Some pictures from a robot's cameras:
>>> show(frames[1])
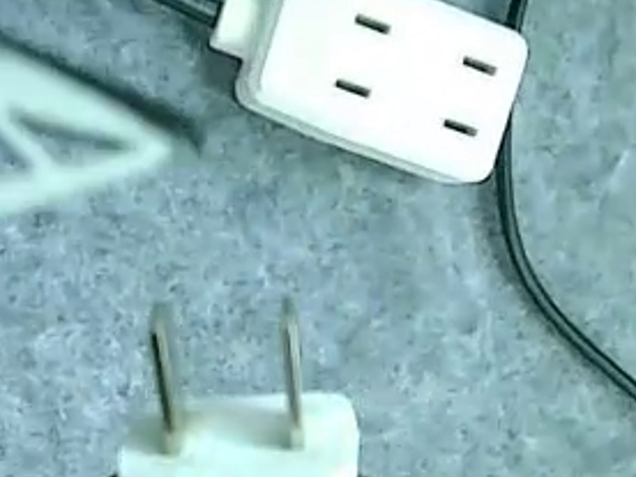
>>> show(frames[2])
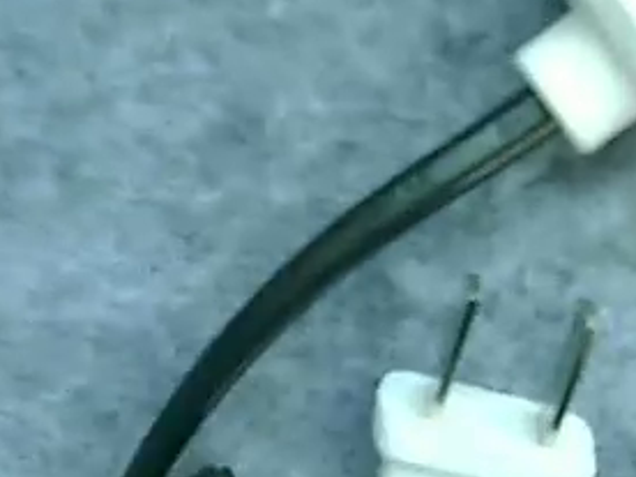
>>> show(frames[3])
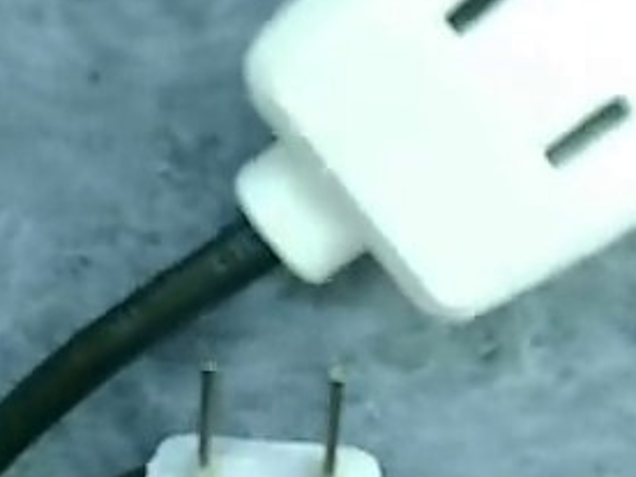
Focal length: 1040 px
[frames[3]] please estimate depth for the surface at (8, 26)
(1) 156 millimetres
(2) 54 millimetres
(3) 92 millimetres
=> 3
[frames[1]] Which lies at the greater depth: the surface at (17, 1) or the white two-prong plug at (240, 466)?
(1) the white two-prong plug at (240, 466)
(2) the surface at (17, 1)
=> 2
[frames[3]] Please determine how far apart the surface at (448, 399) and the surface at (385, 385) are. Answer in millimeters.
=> 7 millimetres
